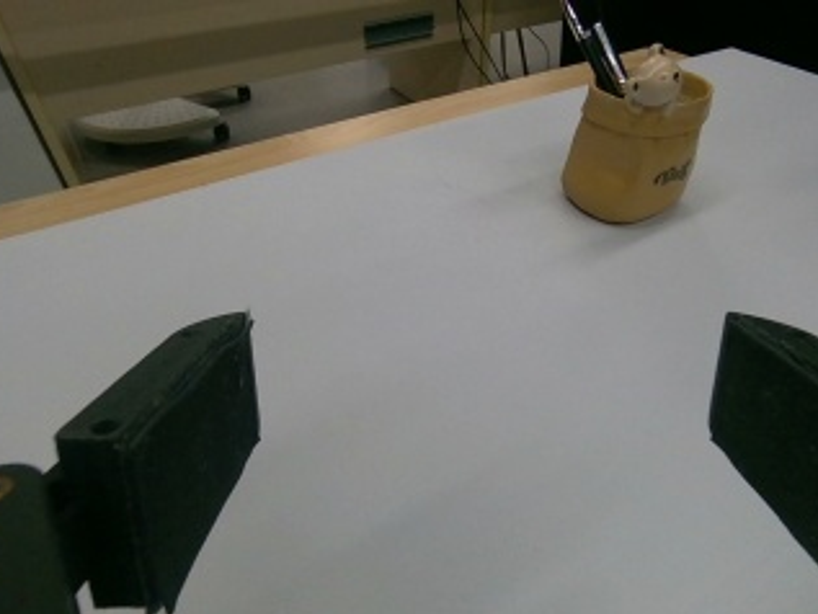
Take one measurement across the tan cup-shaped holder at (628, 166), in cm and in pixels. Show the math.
Physical size ≈ 7.7 cm
Edge pixels: (579, 126), (695, 161)
Apparent size = √((695 − 579)² + (161 − 126)²) = 121 px
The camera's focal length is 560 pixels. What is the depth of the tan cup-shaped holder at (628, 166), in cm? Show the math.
Distance from the camera = focal length × physical size ÷ apparent size = 560 × 7.7 ÷ 121 = 35.6 cm
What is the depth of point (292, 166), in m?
0.432
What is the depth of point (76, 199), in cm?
43.7
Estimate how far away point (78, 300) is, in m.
0.315
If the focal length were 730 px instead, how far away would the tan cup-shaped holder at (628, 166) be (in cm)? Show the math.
Distance from the camera = focal length × physical size ÷ apparent size = 730 × 7.7 ÷ 121 = 46.5 cm
